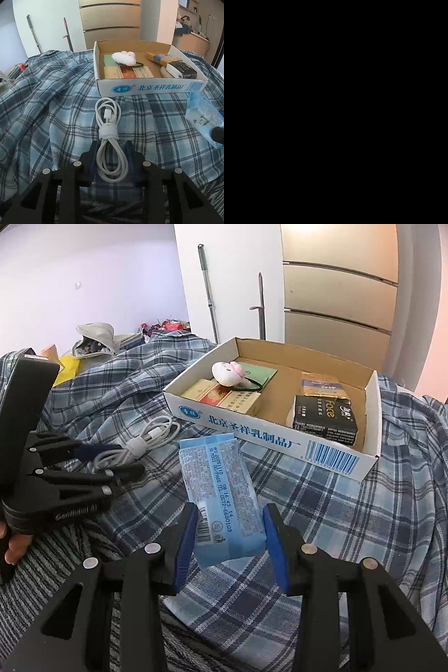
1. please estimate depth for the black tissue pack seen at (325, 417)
179mm
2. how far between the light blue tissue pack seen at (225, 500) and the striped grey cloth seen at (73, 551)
131mm
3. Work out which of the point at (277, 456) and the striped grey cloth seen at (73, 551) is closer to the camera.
The striped grey cloth seen at (73, 551)
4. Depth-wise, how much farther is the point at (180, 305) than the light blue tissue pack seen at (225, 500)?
2726mm
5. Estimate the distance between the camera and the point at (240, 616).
112mm
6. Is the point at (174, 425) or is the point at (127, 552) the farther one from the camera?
The point at (174, 425)
